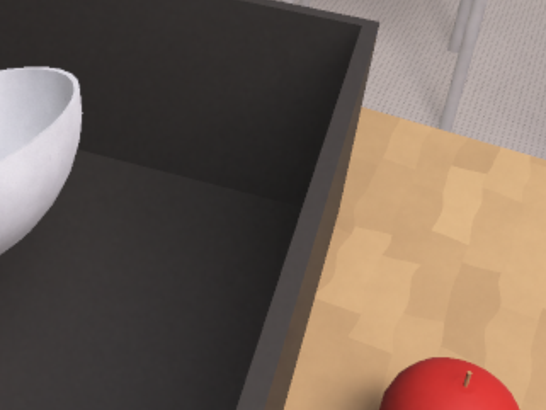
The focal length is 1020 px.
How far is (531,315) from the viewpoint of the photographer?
2.493 ft

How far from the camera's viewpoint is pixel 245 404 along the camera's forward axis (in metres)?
0.44

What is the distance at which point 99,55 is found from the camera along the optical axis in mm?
767

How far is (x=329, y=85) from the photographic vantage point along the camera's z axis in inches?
29.13

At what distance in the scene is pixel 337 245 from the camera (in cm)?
78.7

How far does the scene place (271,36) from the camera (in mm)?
725

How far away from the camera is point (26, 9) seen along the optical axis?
0.76 meters

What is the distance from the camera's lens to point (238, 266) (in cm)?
74.9

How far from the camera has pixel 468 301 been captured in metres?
0.76
